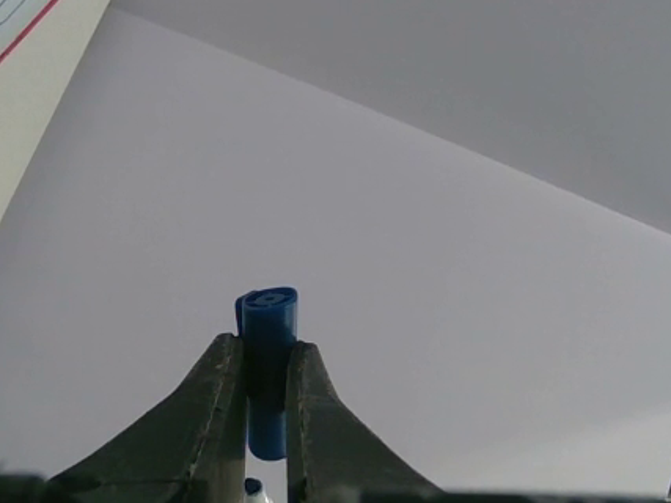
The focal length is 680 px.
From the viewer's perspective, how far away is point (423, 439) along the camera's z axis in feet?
2.791

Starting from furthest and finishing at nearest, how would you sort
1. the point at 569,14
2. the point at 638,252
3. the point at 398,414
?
the point at 638,252
the point at 398,414
the point at 569,14

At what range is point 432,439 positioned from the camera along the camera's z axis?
854 mm

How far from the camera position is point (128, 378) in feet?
2.553

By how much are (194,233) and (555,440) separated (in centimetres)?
53.9

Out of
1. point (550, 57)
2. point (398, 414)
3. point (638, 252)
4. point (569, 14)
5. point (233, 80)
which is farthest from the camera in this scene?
point (638, 252)

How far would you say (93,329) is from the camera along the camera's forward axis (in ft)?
2.565

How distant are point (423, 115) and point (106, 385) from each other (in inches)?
20.74

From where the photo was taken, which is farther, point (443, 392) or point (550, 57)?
point (443, 392)

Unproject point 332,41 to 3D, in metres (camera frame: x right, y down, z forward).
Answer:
(-0.005, -0.252, 0.829)

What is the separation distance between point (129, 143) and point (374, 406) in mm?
451

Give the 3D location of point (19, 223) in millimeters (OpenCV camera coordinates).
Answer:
(-378, -33, 791)

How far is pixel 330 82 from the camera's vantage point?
2.989 feet

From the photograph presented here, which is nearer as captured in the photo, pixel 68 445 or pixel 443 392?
pixel 68 445

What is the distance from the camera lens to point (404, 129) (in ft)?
3.103

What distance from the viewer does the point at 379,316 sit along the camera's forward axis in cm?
87.5

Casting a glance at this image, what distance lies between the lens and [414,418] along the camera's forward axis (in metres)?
0.853

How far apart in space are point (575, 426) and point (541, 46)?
49.2 cm

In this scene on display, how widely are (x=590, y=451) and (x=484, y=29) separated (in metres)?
0.557

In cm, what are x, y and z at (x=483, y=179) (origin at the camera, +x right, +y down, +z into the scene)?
(20.2, -9.7, 95.3)

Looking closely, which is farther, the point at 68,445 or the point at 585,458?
the point at 585,458

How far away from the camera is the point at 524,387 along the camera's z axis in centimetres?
90.1

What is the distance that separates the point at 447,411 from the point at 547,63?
429 millimetres
